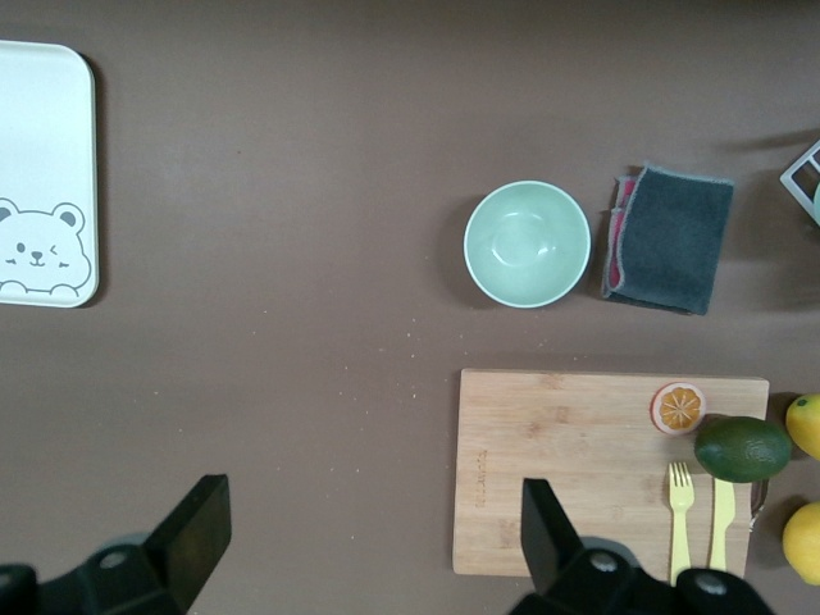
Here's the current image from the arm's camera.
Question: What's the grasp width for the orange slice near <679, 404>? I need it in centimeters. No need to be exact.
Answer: 6 cm

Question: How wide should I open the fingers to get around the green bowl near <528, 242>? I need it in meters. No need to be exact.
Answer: 0.12 m

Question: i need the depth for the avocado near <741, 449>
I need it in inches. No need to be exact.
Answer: 19 in

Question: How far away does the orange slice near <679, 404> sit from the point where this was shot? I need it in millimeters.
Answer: 524 mm

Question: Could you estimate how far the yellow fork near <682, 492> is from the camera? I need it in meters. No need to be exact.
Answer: 0.53 m

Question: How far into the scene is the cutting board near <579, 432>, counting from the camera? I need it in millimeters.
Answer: 534 mm

